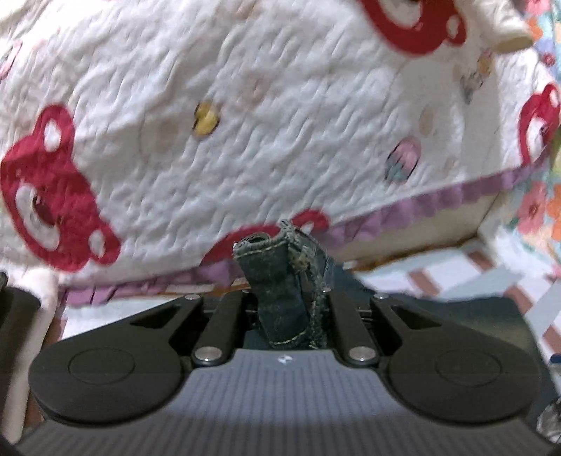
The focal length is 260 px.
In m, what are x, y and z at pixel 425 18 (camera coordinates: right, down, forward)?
(0.207, -0.300, 0.260)

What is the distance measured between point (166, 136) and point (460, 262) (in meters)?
0.55

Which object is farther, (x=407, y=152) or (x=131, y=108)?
(x=407, y=152)

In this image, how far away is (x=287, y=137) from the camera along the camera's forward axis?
0.992 feet

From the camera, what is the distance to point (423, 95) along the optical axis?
312 millimetres

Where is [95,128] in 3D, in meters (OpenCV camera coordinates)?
(-0.218, -0.107, 0.233)

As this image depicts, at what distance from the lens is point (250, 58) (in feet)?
0.82

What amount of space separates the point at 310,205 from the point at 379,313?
272 millimetres

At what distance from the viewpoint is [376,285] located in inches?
15.78

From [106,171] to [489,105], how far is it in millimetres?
603

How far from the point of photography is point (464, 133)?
13.68 inches

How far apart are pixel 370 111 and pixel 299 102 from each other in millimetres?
96

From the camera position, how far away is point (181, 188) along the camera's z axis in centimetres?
29.9

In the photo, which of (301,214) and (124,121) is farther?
(301,214)

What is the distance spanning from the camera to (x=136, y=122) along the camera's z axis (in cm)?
24.6

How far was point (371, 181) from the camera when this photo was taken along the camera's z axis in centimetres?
35.6

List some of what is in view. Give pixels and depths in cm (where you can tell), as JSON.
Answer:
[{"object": "jeans", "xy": [281, 281]}, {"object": "purple frill", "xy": [374, 223], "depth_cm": 38.5}]

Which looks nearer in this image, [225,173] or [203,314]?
[203,314]
